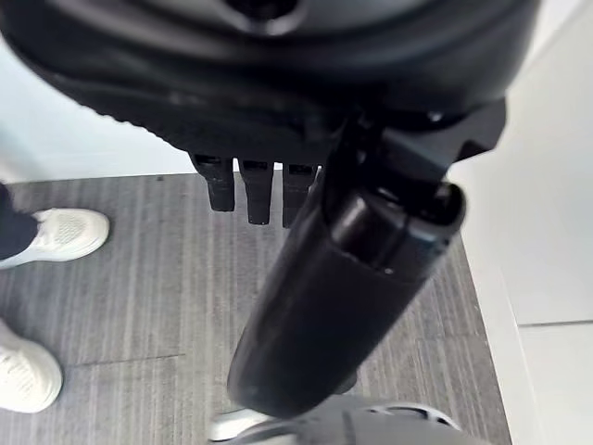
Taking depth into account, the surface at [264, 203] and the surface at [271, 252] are 51.9 cm apart.
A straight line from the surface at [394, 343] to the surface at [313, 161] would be 58.1 cm long.
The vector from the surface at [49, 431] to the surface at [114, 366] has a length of 15.6 cm.
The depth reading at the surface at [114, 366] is 56.3 cm.
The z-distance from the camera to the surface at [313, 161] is 7.2 cm.
